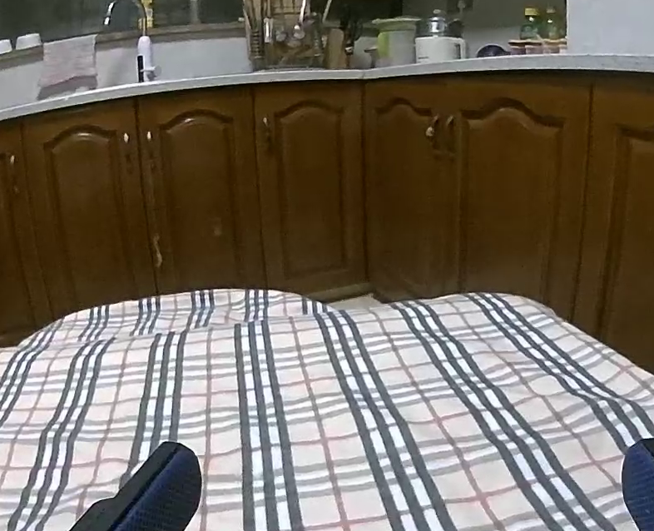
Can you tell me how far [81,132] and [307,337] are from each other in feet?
3.883

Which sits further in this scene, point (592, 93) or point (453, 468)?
point (592, 93)

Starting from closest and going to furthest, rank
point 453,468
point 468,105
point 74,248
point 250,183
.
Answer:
point 453,468
point 468,105
point 74,248
point 250,183

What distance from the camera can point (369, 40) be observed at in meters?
1.821

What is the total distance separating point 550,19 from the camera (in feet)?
4.614

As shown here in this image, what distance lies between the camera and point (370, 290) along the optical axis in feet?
5.820

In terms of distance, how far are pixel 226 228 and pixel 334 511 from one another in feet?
4.417

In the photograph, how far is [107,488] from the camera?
0.900 feet

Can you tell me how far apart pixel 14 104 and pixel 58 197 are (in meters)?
0.665

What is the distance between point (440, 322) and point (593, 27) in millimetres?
1019

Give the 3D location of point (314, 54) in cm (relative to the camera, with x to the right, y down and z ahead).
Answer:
(-6.6, -80.3, 185.5)

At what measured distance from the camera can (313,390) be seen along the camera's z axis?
1.241 feet

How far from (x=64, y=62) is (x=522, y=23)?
5.431 ft

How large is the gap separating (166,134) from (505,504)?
4.541ft

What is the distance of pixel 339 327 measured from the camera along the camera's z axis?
0.463 metres

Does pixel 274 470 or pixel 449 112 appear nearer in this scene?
pixel 274 470

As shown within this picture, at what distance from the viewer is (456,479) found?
272 mm

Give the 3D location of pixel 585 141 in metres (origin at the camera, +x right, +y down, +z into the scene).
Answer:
(0.452, -0.230, 0.817)

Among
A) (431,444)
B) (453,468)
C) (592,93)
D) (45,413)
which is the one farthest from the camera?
(592,93)

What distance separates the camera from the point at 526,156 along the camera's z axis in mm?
970

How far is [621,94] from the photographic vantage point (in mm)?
719

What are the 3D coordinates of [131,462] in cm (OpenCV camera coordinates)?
(-13.2, 12.4, 30.2)
